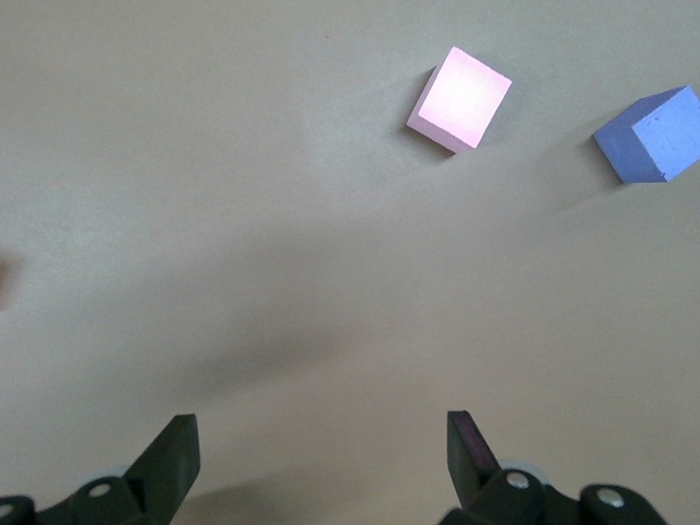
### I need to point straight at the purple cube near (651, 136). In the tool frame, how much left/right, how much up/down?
Right 10.8in / up 5.8in

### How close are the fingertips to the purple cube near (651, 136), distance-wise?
Roughly 14.9in

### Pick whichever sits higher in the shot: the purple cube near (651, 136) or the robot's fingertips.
The purple cube near (651, 136)

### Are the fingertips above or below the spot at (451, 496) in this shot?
Above

